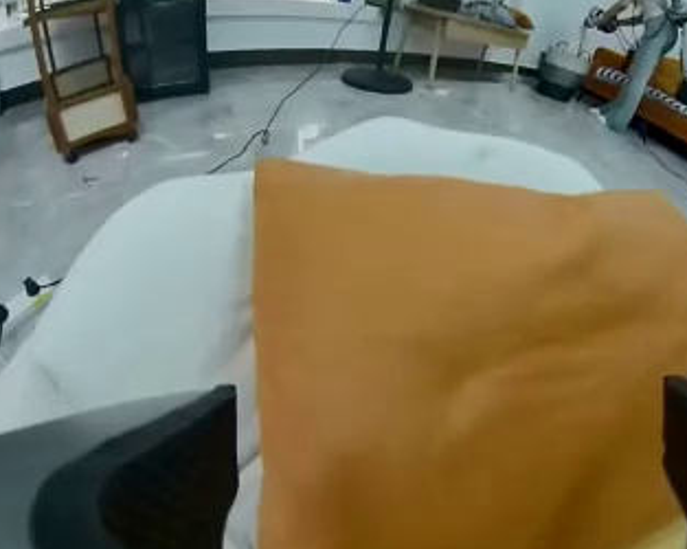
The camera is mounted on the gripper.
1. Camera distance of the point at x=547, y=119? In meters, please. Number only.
1.62
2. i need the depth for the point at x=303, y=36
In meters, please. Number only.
1.76
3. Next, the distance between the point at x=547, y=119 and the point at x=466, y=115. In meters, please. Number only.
0.64
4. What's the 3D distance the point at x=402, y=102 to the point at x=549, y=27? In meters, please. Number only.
2.23
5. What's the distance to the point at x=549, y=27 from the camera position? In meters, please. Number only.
2.17
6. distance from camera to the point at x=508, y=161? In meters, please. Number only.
0.38
